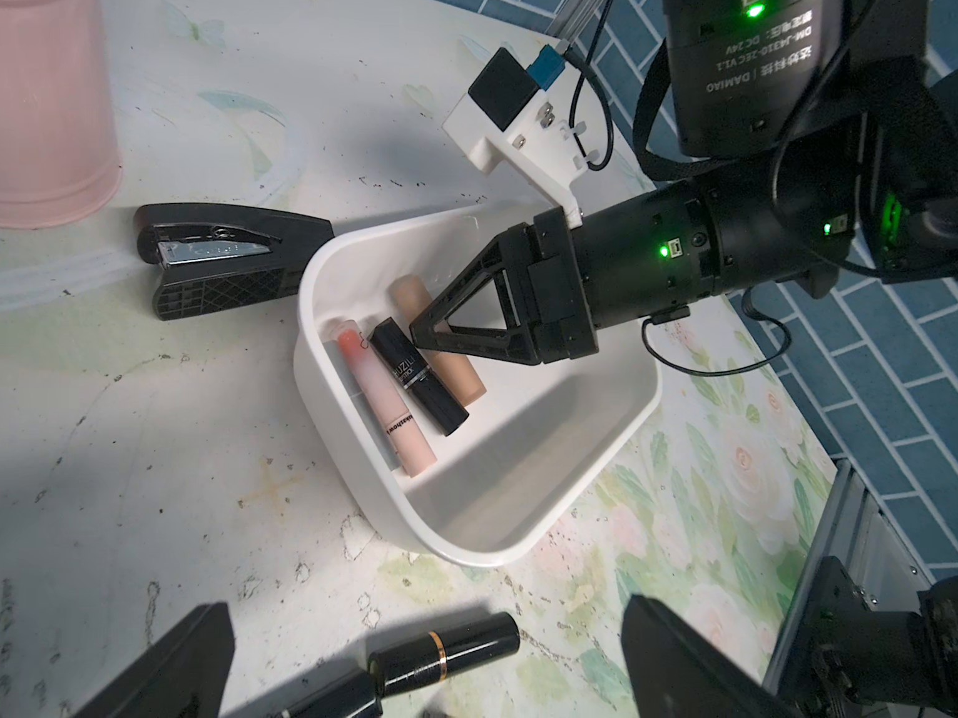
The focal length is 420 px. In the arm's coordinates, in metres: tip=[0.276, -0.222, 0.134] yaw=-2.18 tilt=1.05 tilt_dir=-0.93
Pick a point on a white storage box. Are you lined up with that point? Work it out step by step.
White storage box: at (554, 419)
Going straight down, the gripper lands at: (290, 612)
Offset right in the image ≈ 0.178 m
Offset up in the image ≈ 0.121 m
Image right, in the arm's axes = (cos(yaw), sin(yaw)) = (cos(-2.18), sin(-2.18)) = (-0.572, -0.820)
Image up, in the arm's axes = (-sin(yaw), cos(yaw)) = (0.820, -0.572)
Move = offset right × image right + offset up × image up = 0.178 × (-0.572, -0.820) + 0.121 × (0.820, -0.572) = (-0.003, -0.215) m
New position = tip + move = (0.276, -0.222) + (-0.003, -0.215) = (0.273, -0.437) m
Distance to move = √((-0.003)² + (-0.215)²) = 0.215 m
Lined up (within 0.02 m)? 0.215 ≥ 0.02, so no
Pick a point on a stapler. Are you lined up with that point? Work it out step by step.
Stapler: at (233, 255)
Going straight down, the gripper lands at: (290, 612)
Offset right in the image ≈ -0.059 m
Offset up in the image ≈ 0.153 m
Image right, in the arm's axes = (cos(yaw), sin(yaw)) = (cos(-2.18), sin(-2.18)) = (-0.572, -0.820)
Image up, in the arm's axes = (-sin(yaw), cos(yaw)) = (0.820, -0.572)
Move = offset right × image right + offset up × image up = -0.059 × (-0.572, -0.820) + 0.153 × (0.820, -0.572) = (0.159, -0.039) m
New position = tip + move = (0.276, -0.222) + (0.159, -0.039) = (0.435, -0.261) m
Distance to move = √(0.159² + (-0.039)²) = 0.164 m
Lined up (within 0.02 m)? 0.164 ≥ 0.02, so no
